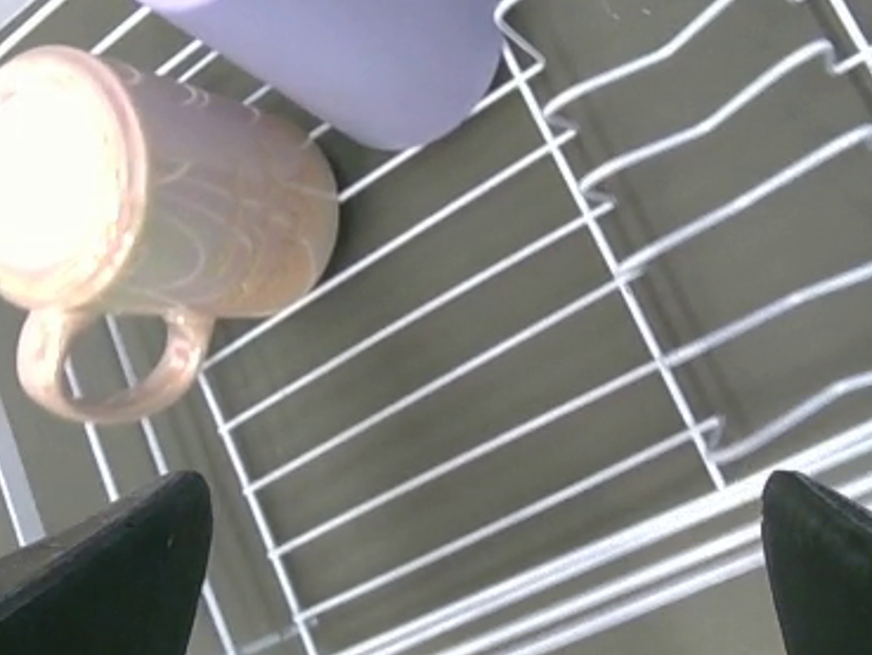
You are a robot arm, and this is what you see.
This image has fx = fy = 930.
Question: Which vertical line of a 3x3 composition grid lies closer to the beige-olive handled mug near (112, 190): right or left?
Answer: left

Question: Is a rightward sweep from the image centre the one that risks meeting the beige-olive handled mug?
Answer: no

